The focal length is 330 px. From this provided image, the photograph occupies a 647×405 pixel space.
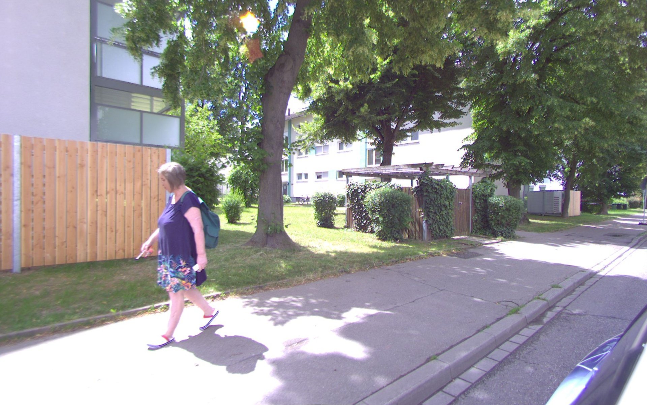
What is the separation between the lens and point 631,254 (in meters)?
9.70

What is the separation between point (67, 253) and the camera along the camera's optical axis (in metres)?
5.25

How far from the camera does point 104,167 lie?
18.2ft

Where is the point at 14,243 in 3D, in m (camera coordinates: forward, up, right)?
(4.84, -0.62, -4.41)

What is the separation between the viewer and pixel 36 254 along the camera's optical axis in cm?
500

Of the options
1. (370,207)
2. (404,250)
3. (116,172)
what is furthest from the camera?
(370,207)

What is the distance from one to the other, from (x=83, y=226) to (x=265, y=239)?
325cm

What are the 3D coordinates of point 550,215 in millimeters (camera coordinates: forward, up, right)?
(23541, -1126, 16274)

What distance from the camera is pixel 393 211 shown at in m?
9.69

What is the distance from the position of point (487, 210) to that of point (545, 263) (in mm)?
5501

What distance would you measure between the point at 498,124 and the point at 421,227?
354 inches

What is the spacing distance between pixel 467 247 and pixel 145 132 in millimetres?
9642

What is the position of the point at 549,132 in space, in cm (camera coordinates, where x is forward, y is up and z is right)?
(1496, 286, 1029)

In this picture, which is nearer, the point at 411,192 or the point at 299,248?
the point at 299,248

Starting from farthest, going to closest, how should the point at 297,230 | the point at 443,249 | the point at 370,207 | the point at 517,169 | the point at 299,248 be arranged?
the point at 517,169
the point at 297,230
the point at 370,207
the point at 443,249
the point at 299,248

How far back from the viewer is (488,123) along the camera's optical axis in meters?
18.3

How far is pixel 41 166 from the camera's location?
5035 mm

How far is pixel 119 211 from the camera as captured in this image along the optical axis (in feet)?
18.6

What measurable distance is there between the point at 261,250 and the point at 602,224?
2122cm

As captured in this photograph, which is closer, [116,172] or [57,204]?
[57,204]

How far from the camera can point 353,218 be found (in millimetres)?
12523

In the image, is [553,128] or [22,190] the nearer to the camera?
[22,190]

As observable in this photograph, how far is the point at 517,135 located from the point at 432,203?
8229 mm
